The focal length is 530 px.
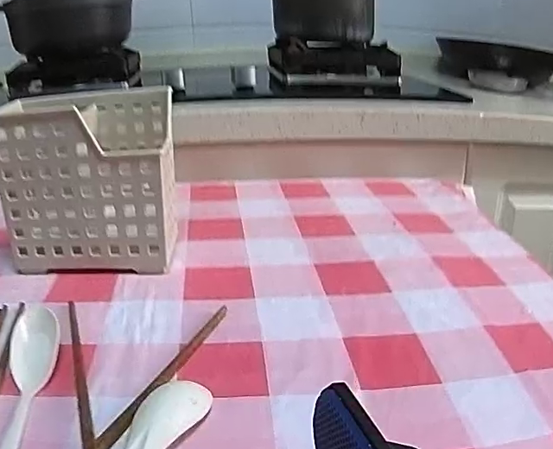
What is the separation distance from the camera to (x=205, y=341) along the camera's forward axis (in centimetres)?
35.8

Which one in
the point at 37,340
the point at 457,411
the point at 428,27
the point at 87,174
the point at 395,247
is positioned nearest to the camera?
the point at 457,411

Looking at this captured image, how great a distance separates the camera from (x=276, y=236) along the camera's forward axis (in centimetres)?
53.1

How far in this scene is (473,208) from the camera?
0.619 metres

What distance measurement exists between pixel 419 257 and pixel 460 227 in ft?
0.337

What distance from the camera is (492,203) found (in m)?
0.780

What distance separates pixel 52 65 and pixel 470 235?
2.305 ft

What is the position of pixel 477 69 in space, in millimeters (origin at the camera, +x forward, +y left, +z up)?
(1038, -437, 318)

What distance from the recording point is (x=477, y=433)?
0.279m

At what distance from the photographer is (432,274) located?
1.514 feet

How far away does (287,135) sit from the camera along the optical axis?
2.194 feet

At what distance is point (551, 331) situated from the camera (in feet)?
1.237

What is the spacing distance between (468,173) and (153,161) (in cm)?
51.5

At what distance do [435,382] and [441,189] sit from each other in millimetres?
405

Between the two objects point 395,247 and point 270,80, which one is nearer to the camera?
point 395,247

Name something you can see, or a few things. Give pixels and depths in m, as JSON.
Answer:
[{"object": "beige perforated utensil holder", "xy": [85, 183], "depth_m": 0.410}, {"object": "pan", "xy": [497, 60], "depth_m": 1.045}, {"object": "red-and-white checked table", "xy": [422, 339], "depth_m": 0.367}]

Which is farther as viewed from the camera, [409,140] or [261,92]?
[261,92]

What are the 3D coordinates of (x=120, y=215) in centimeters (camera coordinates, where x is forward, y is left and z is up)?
(42.2, 12.7, 0.8)
